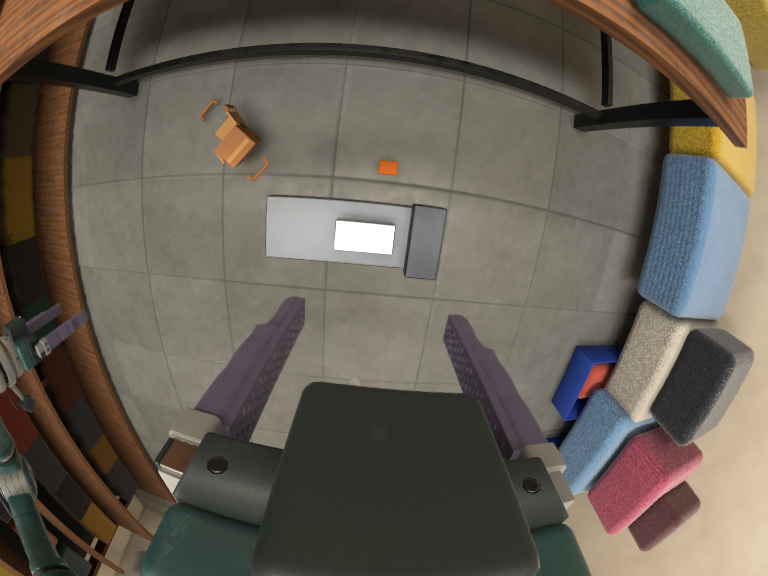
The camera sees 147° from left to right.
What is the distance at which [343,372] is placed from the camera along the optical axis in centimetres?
150.9

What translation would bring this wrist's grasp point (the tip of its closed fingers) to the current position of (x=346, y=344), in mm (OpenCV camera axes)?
(-180, 260, 1279)

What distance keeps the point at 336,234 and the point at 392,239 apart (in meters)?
0.065

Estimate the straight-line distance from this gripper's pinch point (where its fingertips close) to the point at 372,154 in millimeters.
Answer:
1121

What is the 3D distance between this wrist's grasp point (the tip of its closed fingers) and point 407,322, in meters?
1.266

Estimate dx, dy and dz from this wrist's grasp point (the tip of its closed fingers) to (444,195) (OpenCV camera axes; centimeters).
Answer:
(26.2, -41.1, 104.4)

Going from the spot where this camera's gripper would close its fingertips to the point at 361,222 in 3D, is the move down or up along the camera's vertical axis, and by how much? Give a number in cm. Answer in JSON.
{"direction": "up", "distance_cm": 9.3}

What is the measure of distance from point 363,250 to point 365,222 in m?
0.033

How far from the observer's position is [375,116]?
107.8 cm

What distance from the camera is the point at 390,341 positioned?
57.21 inches

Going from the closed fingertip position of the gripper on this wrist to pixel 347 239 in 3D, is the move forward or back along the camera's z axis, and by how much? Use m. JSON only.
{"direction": "forward", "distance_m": 0.173}

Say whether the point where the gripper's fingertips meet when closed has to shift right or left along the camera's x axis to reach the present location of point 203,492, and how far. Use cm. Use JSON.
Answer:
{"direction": "left", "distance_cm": 3.0}

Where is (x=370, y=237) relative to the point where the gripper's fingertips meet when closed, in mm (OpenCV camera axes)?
(-11, -76, 174)

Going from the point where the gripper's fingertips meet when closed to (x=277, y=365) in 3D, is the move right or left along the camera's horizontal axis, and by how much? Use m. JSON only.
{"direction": "left", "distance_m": 0.040}

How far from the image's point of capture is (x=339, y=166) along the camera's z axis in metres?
1.147

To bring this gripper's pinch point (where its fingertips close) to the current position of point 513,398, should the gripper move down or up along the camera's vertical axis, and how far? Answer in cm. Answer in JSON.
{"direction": "down", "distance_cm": 2.2}

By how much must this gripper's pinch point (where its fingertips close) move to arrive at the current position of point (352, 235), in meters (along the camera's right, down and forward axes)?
(-0.032, -0.078, 0.172)

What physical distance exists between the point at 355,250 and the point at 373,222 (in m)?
0.039

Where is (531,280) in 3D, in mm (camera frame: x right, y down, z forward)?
(740, -38, 1376)

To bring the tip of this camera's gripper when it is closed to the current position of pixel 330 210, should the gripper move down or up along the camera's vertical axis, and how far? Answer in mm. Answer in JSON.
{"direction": "up", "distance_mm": 111}
